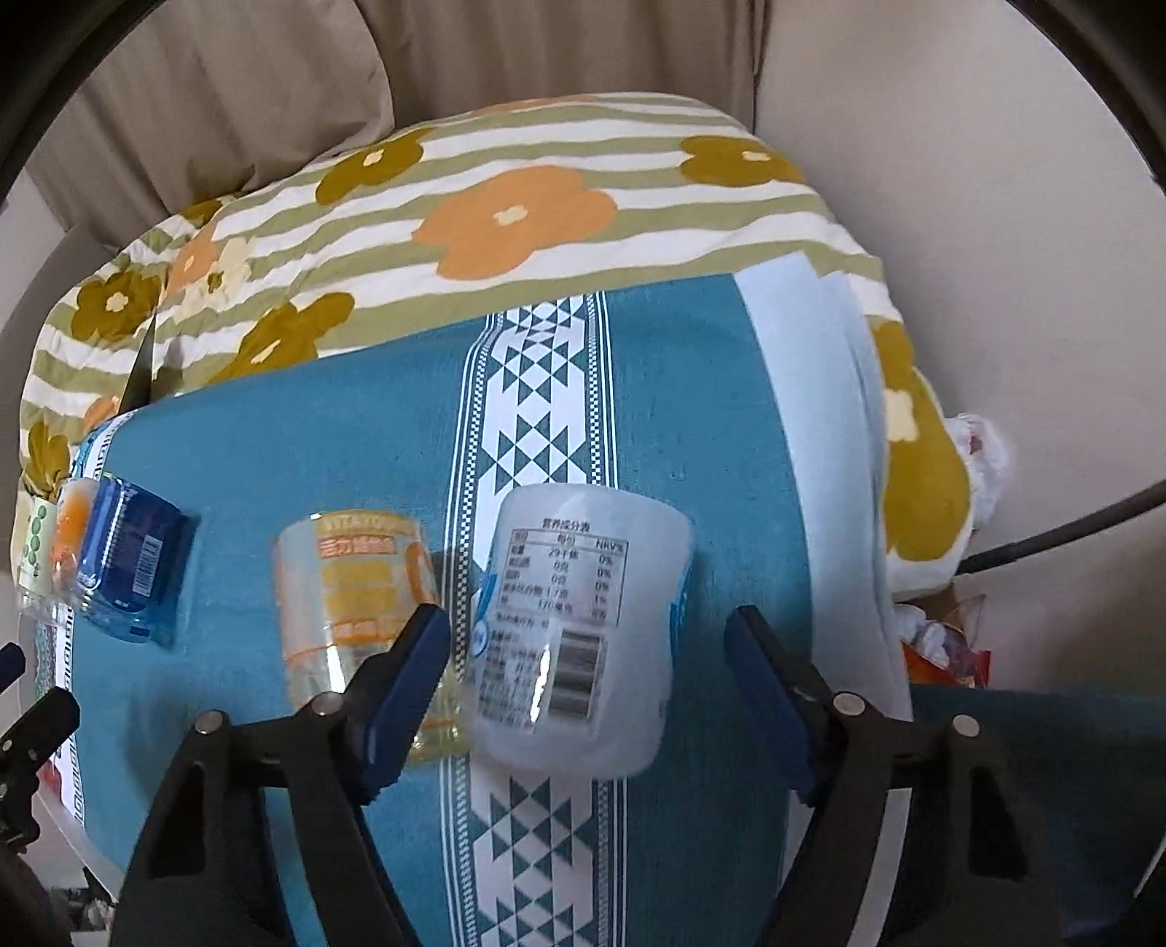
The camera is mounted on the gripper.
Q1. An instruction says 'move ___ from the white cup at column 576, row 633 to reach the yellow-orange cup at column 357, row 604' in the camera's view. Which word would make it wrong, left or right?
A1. Right

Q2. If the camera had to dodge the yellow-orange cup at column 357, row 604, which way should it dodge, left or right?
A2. Right

